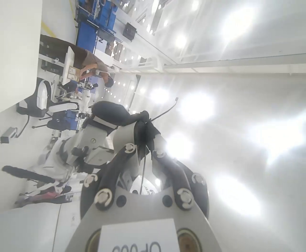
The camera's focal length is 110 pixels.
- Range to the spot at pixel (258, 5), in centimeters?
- I'd say 270.1cm.
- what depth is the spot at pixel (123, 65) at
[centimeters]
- About 679.7cm from the camera.
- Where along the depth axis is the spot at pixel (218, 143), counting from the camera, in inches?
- The spot at pixel (218, 143) sits about 124.4in away.
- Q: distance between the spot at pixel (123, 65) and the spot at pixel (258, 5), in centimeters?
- Looks like 599.7cm.
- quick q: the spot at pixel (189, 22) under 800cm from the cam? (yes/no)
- yes
